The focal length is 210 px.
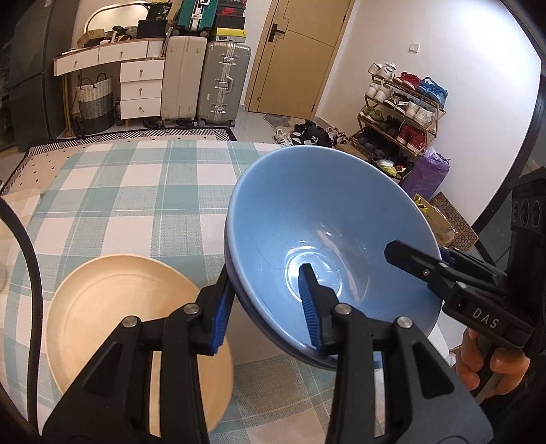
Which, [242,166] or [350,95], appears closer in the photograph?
[242,166]

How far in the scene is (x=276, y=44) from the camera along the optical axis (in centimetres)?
204.3

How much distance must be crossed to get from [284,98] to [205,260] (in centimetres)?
298.0

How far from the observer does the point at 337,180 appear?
207 mm

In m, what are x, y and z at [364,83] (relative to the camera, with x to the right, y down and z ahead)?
(1.237, -1.673, 2.077)

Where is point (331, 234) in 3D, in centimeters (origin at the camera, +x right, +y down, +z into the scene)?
(6.9, 2.0, 21.8)

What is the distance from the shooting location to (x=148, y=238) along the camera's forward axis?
318 millimetres

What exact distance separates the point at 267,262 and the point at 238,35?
226.2 cm

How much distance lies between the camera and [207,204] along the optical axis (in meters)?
0.413

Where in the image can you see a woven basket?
(96, 102)

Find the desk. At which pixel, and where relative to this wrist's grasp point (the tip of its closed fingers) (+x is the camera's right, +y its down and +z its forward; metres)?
(143, 191), offset (-0.260, -0.084, 0.254)

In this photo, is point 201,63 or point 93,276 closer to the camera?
point 93,276

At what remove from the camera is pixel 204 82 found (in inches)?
65.77

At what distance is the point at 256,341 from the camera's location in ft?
0.795

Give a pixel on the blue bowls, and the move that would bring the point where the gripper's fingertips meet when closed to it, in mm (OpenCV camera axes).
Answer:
(324, 222), offset (60, -27, 86)

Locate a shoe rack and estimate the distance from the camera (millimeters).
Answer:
[403, 106], 1492 millimeters

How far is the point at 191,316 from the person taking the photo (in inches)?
3.05

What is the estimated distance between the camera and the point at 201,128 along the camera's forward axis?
1.989 metres

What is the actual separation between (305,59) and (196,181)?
287.0 cm

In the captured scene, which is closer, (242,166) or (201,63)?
(242,166)

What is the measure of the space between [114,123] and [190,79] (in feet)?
3.260

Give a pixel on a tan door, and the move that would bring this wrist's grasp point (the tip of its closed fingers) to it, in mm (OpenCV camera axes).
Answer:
(300, 51), offset (449, -2250, 2058)

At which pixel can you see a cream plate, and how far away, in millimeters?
(113, 307), 197 millimeters
